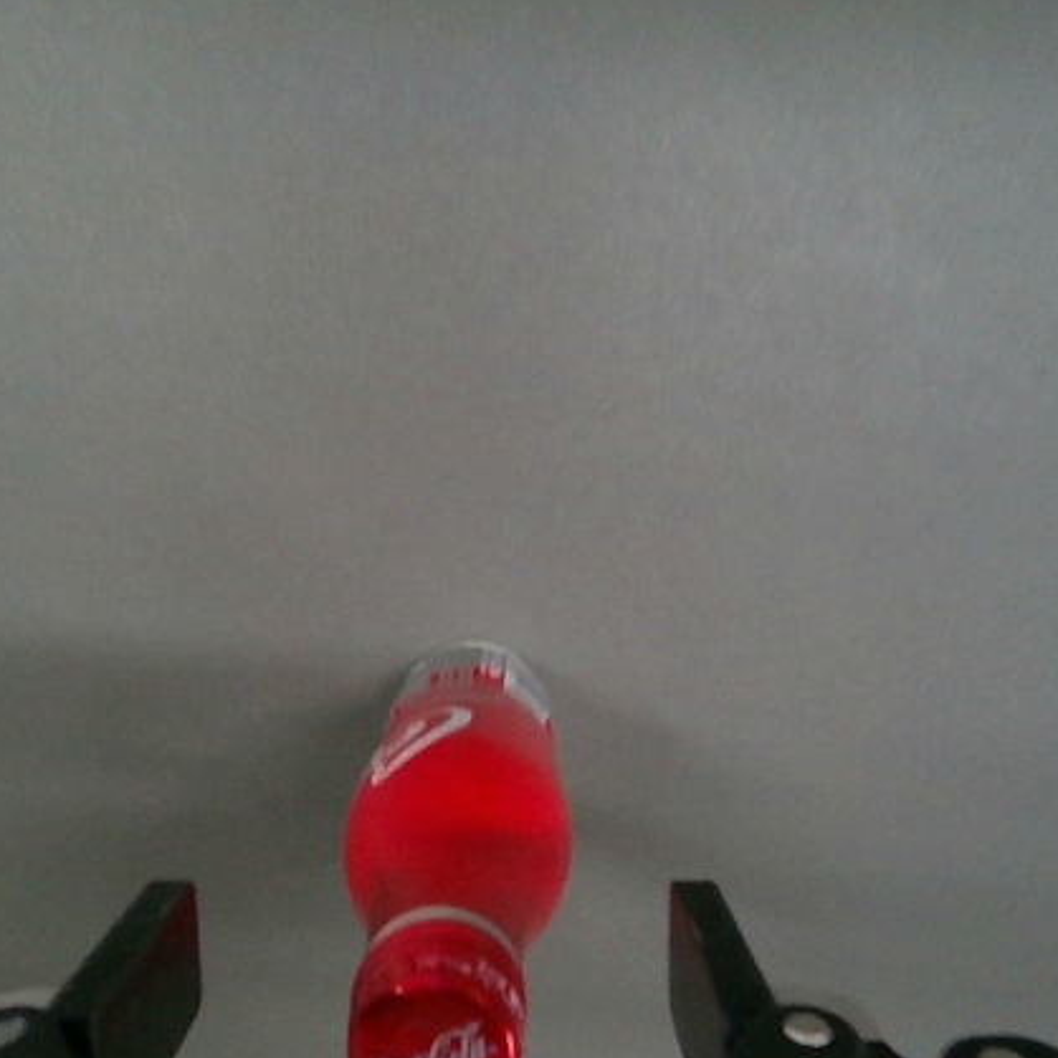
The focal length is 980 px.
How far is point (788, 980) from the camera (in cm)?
34.0
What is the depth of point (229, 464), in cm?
31.6
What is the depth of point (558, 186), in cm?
30.4
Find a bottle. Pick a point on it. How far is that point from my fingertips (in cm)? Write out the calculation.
Where the fingertips would meet: at (421, 913), depth ≈ 15.5 cm
Bottle: at (456, 828), depth ≈ 19.4 cm
Ahead = object depth − fingertip depth = 19.4 − 15.5 = 3.9 cm
Right of the fingertips ≈ 0.5 cm
Down from the fingertips ≈ -0.4 cm
Distance = √(ahead² + right² + down²) = √(3.9² + 0.5² + (-0.4)²) = 4.0 cm
